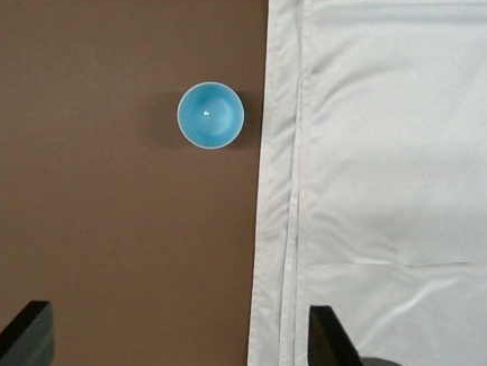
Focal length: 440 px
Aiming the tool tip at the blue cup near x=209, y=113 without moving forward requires 1.0 centimeters right and 8.8 centimeters up.
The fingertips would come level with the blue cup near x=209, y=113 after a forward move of 42.6 centimeters.
